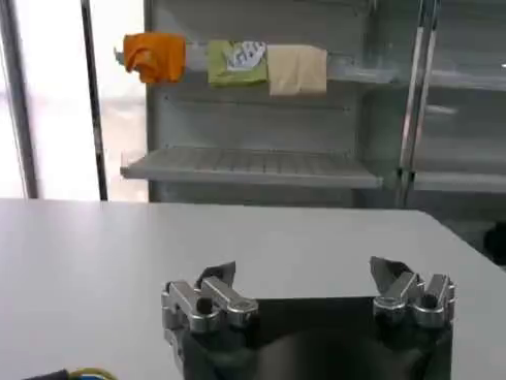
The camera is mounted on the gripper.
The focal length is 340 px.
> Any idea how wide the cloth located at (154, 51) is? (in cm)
18.6 centimeters.
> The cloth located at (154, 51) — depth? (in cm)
104.5 centimeters.
